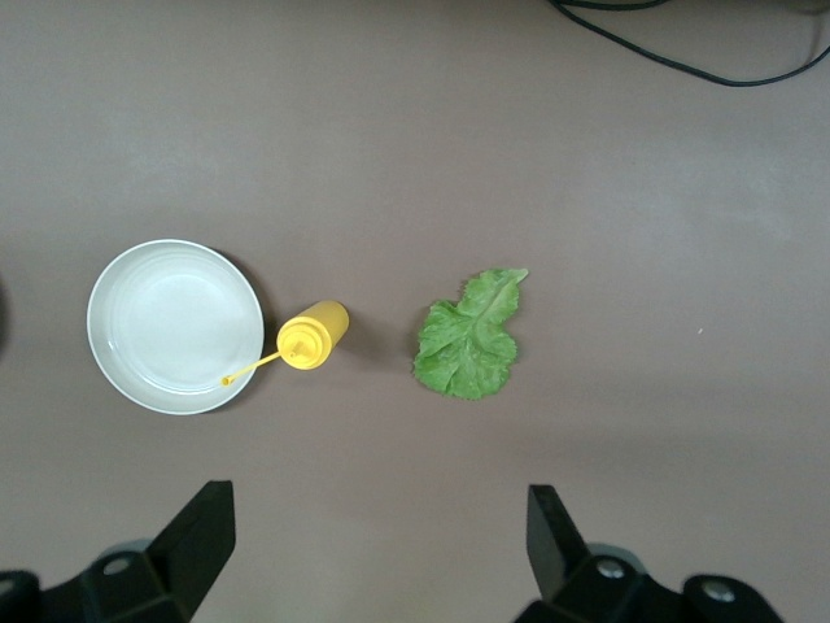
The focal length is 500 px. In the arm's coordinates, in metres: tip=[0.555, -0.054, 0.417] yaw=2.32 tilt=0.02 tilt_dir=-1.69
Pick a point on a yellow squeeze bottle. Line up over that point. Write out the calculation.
Yellow squeeze bottle: pixel (314, 335)
Spot straight below the gripper: (409, 328)
Error right in the image ≈ -0.080 m
Error up in the image ≈ 0.014 m
Image right, in the arm's axes = (cos(yaw), sin(yaw)) = (cos(2.32), sin(2.32)) = (-0.681, 0.732)
Image up, in the arm's axes = (-sin(yaw), cos(yaw)) = (-0.732, -0.681)
Move = error right · image right + error up · image up = -0.080 · (-0.681, 0.732) + 0.014 · (-0.732, -0.681) = (0.044, -0.068) m
Goal = tip + move = (0.555, -0.054) + (0.044, -0.068) = (0.599, -0.122) m
Distance to move = √(0.044² + (-0.068)²) = 0.081 m
Lined up already (within 0.02 m)? 0.081 ≥ 0.02, so no
